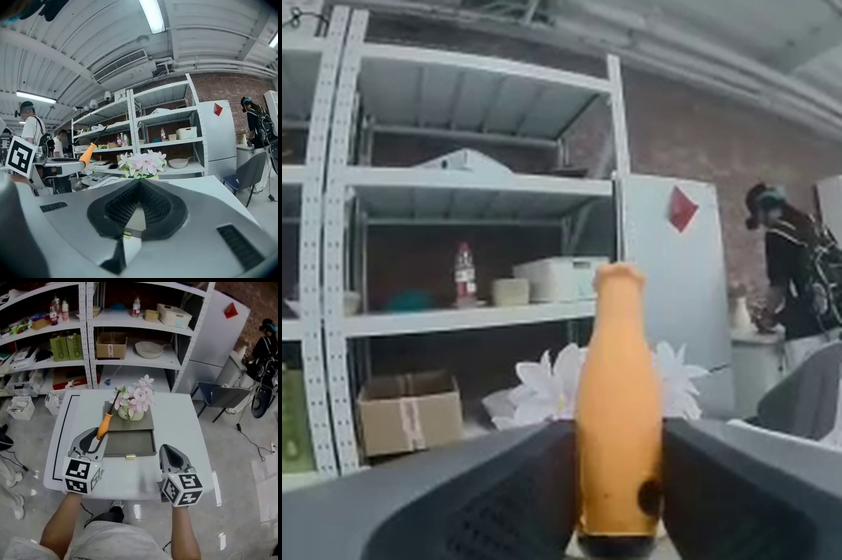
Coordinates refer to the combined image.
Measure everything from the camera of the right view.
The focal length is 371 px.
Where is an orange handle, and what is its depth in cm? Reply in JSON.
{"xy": [618, 425], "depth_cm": 9.9}
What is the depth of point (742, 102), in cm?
290.0
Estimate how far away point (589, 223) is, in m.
1.625
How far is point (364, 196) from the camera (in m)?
1.087
